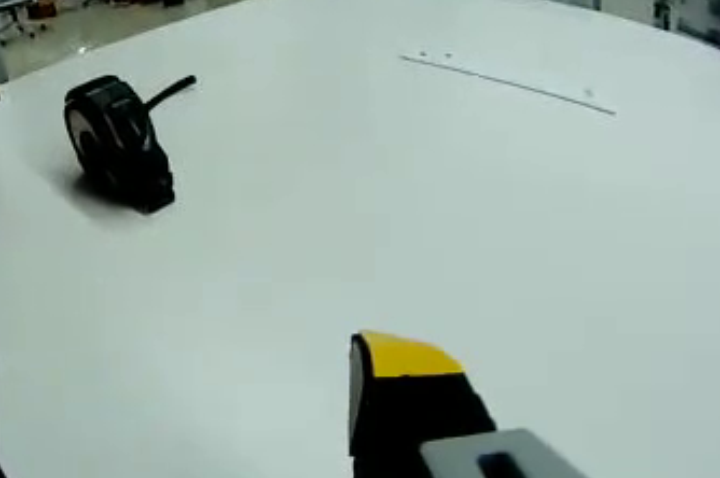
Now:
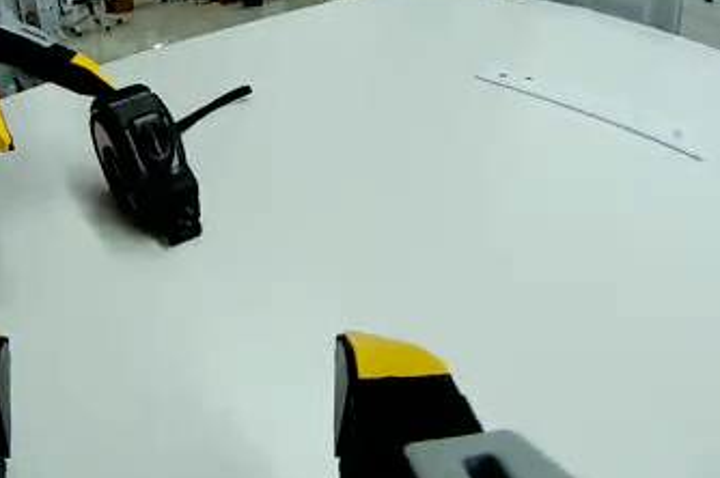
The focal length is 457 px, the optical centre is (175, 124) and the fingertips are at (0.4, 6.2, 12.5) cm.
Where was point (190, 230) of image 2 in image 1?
[165, 198]
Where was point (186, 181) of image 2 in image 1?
[157, 157]
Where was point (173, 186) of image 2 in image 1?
[147, 161]
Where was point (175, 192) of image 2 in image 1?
[150, 166]
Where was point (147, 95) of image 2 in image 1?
[118, 84]
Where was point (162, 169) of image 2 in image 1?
[137, 146]
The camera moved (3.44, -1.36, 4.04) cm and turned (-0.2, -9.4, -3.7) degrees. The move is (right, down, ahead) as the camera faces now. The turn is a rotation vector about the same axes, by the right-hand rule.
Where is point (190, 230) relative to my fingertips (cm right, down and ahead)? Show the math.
Same point in image 1: (165, 198)
Lens distortion: small
Without the rotation = (165, 198) rotated by (0.2, 9.4, 3.7) degrees = (236, 199)
Parallax in x = 236 - 190 = 46 px
Pixels from centre = 236 - 175 = 61 px
Depth = (focal length × move right - pixels from centre × move ahead) / parallax = (457 × 3.44 - 61 × 4.04) / 46 = (1572.08 - 246.44) / 46 = 1325.64 / 46 = 28.8 cm
Right of the camera = (x - centre x) × depth / focal length = (190 - 175) × 28.8 / 457 = 0.9 cm
Down from the camera = (y - centre y) × depth / focal length = (230 - 124) × 28.8 / 457 = 6.7 cm
Offset = (right, down, depth) - fingertips = (0.9, 6.7, 28.8) - (0.4, 6.2, 12.5) = (0.5, 0.5, 16.3) cm
Would closing now pinch that exact spot? no
